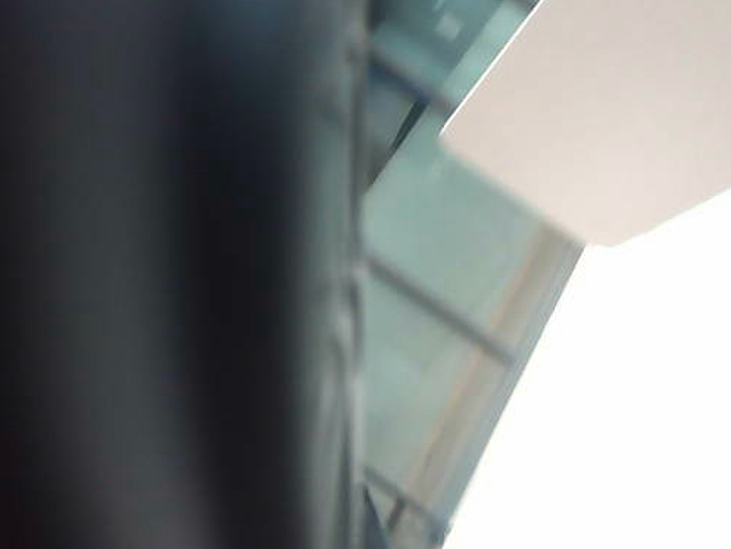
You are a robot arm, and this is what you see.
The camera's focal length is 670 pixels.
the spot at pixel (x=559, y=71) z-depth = 77.8 centimetres
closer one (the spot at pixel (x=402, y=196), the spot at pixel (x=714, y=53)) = the spot at pixel (x=714, y=53)
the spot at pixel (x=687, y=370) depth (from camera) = 68.1 centimetres
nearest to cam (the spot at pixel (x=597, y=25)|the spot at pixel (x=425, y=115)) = the spot at pixel (x=597, y=25)
